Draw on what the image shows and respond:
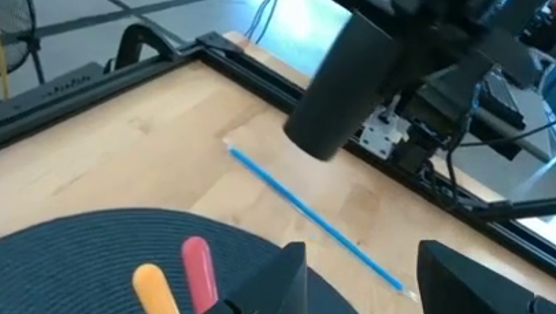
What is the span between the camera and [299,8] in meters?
3.793

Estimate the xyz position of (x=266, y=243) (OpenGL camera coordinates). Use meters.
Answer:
(-0.011, -0.088, -0.449)

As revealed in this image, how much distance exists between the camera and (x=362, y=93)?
1.308 feet

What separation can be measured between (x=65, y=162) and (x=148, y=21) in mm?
2554

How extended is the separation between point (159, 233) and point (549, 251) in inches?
24.20

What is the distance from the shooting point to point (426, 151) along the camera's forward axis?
658 mm

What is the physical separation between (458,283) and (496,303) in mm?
10

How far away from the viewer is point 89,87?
509mm

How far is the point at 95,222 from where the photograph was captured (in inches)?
15.29

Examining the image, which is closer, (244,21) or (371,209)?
(371,209)

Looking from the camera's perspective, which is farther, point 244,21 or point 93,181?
point 244,21

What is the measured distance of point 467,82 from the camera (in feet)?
1.972

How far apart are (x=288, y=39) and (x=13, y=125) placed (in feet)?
9.612

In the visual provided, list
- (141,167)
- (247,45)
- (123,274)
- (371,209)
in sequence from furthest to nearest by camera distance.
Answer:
(247,45) → (371,209) → (141,167) → (123,274)

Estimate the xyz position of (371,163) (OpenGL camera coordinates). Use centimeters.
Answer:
(14.6, -1.1, -67.9)

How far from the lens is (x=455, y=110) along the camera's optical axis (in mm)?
603

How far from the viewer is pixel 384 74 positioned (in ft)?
1.281
